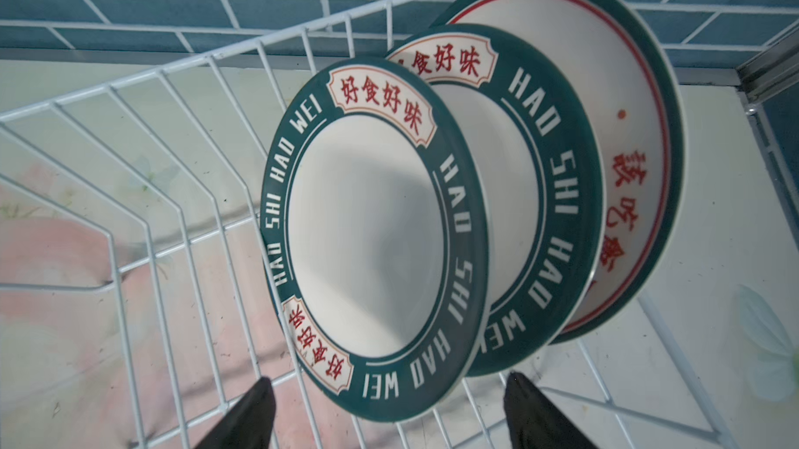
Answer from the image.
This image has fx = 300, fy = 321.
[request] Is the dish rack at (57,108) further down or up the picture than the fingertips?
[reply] up
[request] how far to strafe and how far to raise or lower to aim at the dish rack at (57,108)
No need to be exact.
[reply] 6 inches to the left; 3 inches up
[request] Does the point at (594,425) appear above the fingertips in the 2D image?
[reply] no
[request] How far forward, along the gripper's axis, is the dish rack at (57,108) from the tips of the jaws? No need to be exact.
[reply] about 4 inches
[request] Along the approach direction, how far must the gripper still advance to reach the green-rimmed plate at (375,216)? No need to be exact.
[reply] about 3 inches
